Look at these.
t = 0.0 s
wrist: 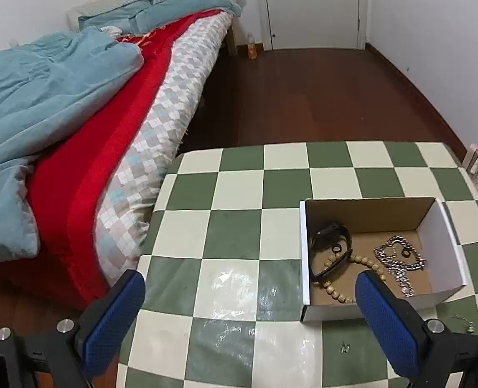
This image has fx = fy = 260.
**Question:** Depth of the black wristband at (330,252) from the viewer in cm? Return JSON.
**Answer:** {"estimate_cm": 30.5}

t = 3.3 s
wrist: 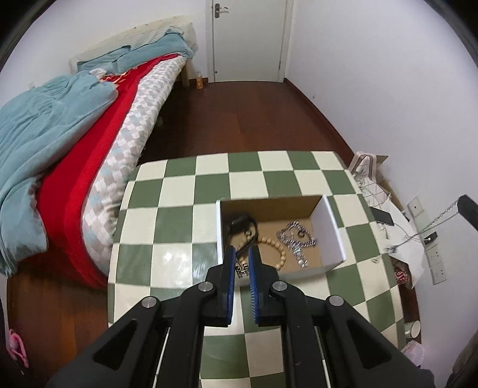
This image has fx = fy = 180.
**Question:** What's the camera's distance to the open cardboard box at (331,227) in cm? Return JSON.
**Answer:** {"estimate_cm": 26.2}

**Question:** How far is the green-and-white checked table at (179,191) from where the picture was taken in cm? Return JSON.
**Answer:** {"estimate_cm": 37.2}

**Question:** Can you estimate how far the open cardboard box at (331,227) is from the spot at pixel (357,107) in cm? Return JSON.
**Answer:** {"estimate_cm": 111.0}

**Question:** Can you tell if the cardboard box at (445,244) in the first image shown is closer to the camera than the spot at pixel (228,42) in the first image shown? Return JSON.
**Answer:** {"estimate": true}

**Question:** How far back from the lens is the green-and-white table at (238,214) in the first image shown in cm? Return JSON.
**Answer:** {"estimate_cm": 36.9}

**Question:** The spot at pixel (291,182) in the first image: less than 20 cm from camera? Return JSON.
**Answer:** {"estimate": false}

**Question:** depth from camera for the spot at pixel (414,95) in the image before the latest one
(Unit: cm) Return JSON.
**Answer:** {"estimate_cm": 126.0}

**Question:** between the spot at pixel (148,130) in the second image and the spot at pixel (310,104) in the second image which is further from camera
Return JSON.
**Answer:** {"estimate": "spot at pixel (310,104) in the second image"}

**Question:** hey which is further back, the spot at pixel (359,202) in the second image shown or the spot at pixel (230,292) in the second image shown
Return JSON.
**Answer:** {"estimate": "spot at pixel (359,202) in the second image shown"}

